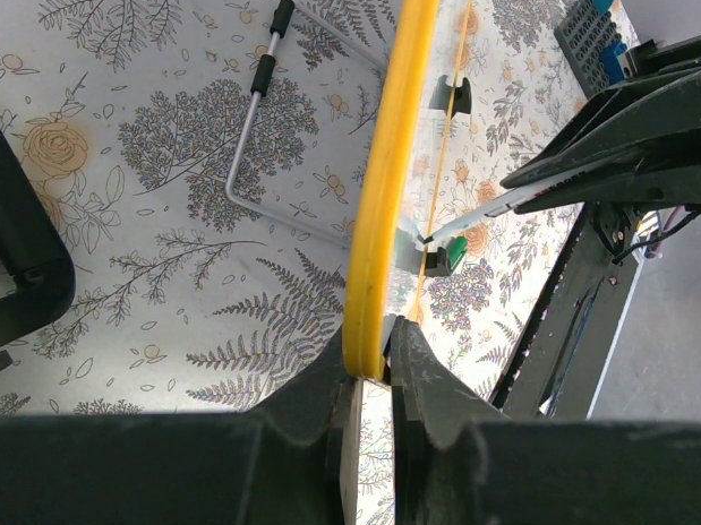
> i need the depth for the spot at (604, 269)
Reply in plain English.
From the viewpoint of this photo, the spot at (604, 269) is 54.6 centimetres away.
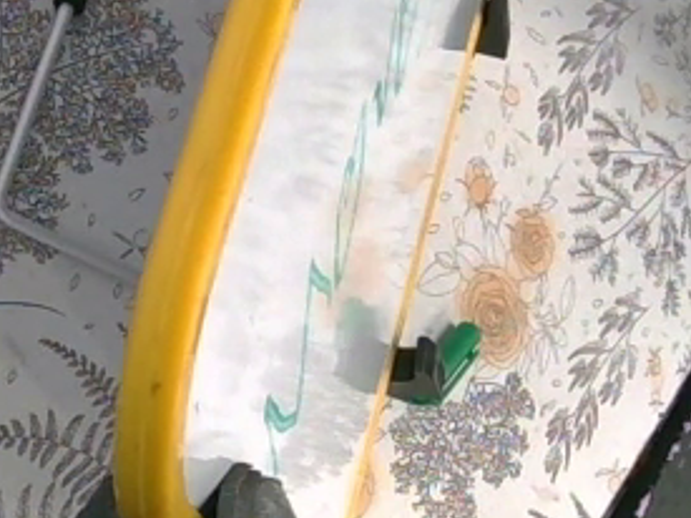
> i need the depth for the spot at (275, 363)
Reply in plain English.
From the viewpoint of this photo, the spot at (275, 363) is 15.9 centimetres away.
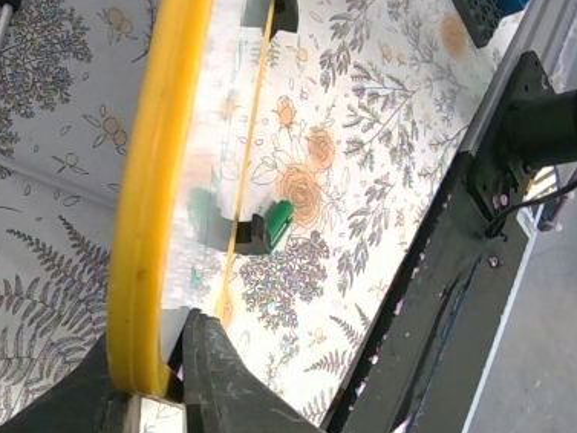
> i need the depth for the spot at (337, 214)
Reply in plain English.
From the viewpoint of this photo, the spot at (337, 214) is 46.8 centimetres away.
